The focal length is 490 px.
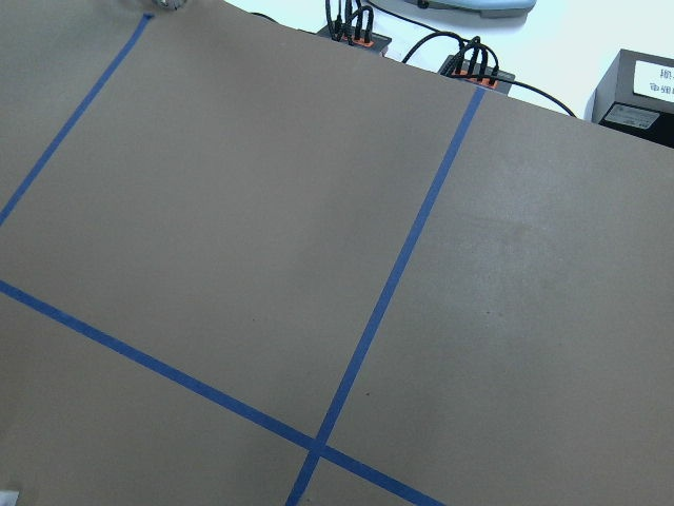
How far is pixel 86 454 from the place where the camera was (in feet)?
1.358

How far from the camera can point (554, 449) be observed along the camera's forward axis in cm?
39.6

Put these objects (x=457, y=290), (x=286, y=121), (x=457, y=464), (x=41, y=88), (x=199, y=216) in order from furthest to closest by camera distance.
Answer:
(x=41, y=88)
(x=286, y=121)
(x=199, y=216)
(x=457, y=290)
(x=457, y=464)

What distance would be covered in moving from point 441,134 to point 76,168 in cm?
39.1

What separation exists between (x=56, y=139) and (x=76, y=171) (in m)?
0.052

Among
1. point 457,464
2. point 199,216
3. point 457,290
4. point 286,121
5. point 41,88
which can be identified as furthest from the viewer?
point 41,88

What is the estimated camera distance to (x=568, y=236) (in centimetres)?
46.2

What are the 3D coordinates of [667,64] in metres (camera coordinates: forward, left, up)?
(0.569, -0.389, 0.219)

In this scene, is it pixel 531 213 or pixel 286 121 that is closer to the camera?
pixel 531 213

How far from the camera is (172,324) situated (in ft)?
1.484

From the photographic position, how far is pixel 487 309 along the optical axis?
44.1 centimetres

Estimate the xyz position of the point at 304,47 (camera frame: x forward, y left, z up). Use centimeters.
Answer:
(56.4, 3.8, 23.6)

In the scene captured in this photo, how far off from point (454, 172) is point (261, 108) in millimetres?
221

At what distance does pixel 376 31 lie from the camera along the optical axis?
0.681 metres

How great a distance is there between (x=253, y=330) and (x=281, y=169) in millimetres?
170

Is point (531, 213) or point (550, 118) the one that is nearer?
point (531, 213)

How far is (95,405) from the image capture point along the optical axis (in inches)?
16.89

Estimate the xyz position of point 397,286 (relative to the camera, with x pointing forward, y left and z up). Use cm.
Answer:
(45.4, -5.6, -3.3)

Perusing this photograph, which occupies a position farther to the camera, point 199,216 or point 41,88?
point 41,88

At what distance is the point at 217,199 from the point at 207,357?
0.526 ft

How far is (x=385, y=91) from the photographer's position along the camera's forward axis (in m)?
0.535

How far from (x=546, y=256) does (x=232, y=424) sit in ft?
1.058

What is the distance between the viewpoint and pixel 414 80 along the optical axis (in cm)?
53.8
